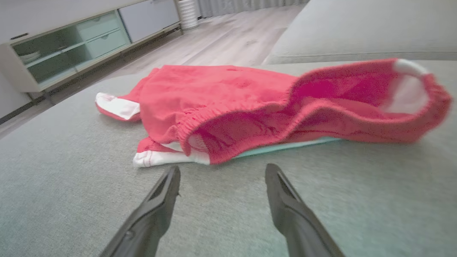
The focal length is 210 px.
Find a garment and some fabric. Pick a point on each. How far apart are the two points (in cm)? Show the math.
Garment: pixel (216, 111), depth: about 16.1 cm
Fabric: pixel (363, 21), depth: about 49.1 cm
Offset in the image plane: about 45.0 cm
Depth offset = 49.1 - 16.1 = 33.0 cm
Total distance = sqrt(offset in the image plane^2 + depth offset^2) = sqrt(45.0^2 + 33.0^2) = 55.8 cm
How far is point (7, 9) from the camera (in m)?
1.46
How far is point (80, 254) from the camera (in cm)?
16.4
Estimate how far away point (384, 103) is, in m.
0.16
